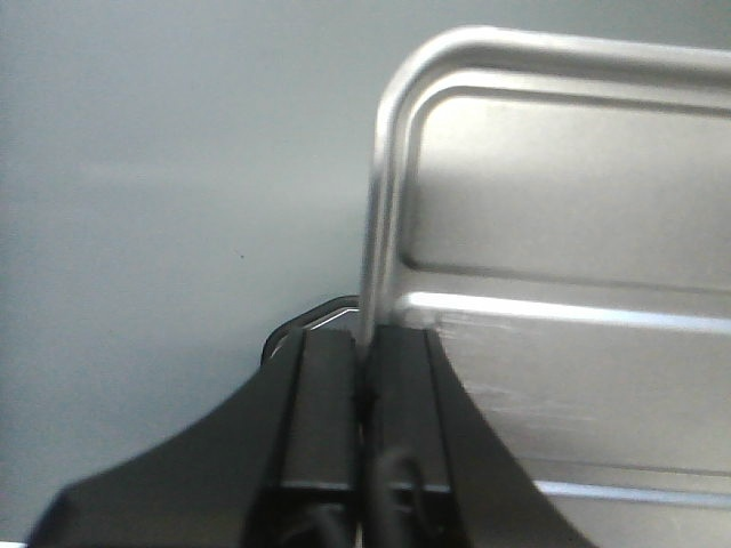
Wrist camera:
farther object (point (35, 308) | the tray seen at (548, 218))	point (35, 308)
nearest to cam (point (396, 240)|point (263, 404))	point (263, 404)
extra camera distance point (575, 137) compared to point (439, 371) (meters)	0.027
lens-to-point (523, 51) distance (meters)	0.119
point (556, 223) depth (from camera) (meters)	0.131
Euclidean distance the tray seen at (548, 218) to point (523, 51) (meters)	0.038
